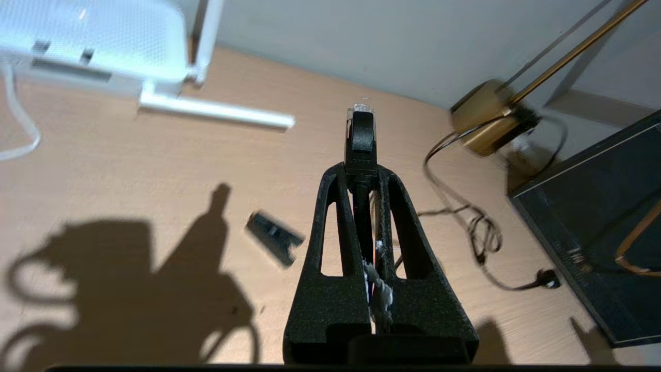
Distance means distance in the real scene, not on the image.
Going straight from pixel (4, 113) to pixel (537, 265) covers 74.7 centimetres.
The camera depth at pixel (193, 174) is 34.7 centimetres.
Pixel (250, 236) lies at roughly 34.1 centimetres from the camera.
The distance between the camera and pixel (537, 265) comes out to 58.5 centimetres.
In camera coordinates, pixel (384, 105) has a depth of 60.5 centimetres.
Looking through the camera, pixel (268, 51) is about 48.0 centimetres away.
